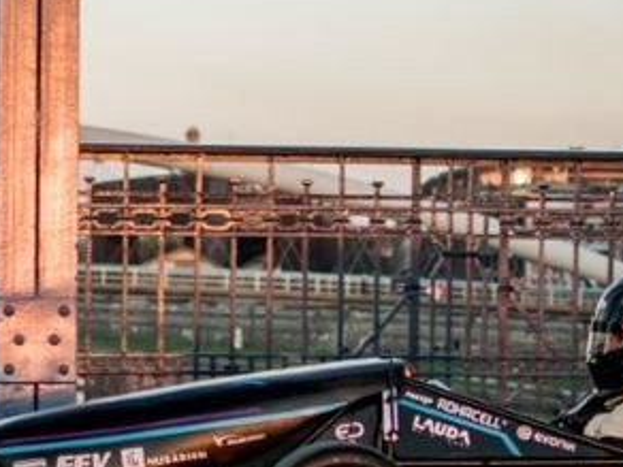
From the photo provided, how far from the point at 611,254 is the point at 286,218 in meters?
2.25

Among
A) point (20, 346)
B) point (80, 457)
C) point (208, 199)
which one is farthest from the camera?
point (208, 199)

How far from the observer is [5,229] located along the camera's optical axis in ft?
37.5

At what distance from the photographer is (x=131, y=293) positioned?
51.2 feet

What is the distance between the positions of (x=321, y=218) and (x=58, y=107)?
4400 millimetres

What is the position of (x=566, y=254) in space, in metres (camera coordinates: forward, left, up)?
(16.82, -1.73, -0.14)

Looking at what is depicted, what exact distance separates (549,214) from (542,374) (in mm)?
1022

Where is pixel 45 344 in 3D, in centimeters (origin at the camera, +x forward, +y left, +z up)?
(1138, 121, -51)

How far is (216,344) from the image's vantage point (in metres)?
16.3

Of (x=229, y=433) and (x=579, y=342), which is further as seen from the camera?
(x=579, y=342)

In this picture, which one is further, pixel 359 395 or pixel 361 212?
pixel 361 212

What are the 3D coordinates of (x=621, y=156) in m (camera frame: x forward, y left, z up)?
(15.70, -1.97, 0.49)

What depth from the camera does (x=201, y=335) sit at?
15.9m

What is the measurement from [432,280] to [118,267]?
2066mm

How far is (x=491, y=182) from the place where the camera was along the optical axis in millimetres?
15917

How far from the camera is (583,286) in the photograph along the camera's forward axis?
16.9 m

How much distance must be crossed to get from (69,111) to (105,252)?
518 centimetres

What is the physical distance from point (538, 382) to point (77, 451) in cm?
729

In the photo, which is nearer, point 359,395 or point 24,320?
point 359,395

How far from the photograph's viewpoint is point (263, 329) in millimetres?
16112

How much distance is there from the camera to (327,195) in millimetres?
15519

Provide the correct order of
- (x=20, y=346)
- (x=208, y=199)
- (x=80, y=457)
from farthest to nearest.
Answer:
(x=208, y=199) → (x=20, y=346) → (x=80, y=457)

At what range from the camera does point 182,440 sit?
8947 mm
